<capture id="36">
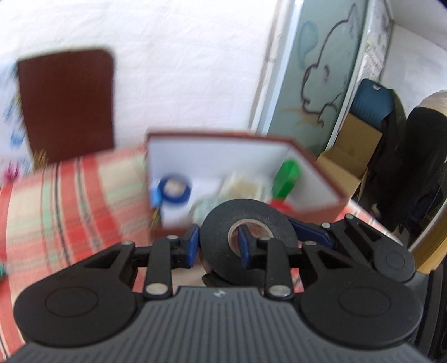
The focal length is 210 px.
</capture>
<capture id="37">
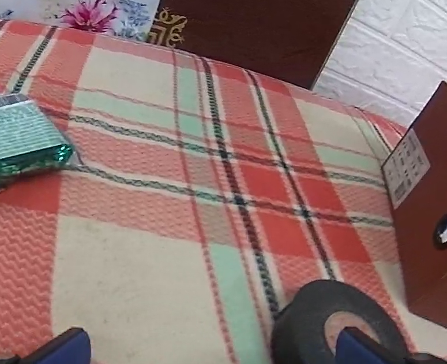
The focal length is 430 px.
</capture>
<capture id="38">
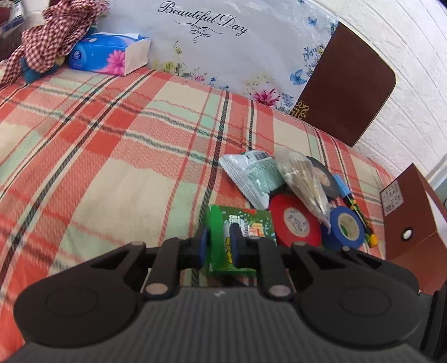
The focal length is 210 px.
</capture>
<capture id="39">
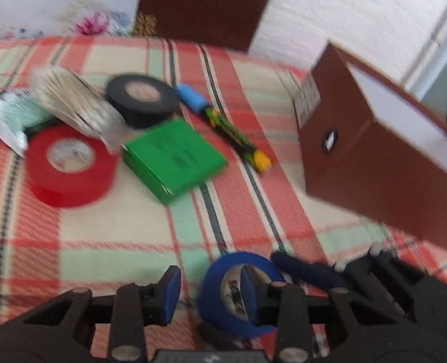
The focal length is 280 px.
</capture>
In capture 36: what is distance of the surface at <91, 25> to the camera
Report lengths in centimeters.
26.6 cm

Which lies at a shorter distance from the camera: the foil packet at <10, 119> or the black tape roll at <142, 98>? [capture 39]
the foil packet

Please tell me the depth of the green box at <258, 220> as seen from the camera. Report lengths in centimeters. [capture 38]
17.0 cm

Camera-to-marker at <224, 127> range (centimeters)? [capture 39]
27.1 cm

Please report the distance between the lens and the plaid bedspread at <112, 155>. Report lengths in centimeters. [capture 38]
19.3 cm

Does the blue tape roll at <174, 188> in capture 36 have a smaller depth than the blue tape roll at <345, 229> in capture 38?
no

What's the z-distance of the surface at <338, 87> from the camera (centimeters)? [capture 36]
105.0 cm

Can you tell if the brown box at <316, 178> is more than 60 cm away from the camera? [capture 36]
no

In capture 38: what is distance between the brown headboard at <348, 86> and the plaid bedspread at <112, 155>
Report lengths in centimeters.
45.9 cm

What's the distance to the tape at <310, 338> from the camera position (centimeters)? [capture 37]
18.3 cm

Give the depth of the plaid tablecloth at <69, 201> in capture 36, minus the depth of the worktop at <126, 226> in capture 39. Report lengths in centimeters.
10.8 cm

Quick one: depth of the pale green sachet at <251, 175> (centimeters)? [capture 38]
20.7 cm

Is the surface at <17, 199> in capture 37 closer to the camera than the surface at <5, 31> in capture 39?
yes

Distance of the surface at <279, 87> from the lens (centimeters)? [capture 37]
44.0 cm

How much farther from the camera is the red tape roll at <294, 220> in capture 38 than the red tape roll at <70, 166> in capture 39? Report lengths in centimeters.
2.7 cm

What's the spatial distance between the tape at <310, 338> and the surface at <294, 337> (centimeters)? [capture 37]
0.9 cm

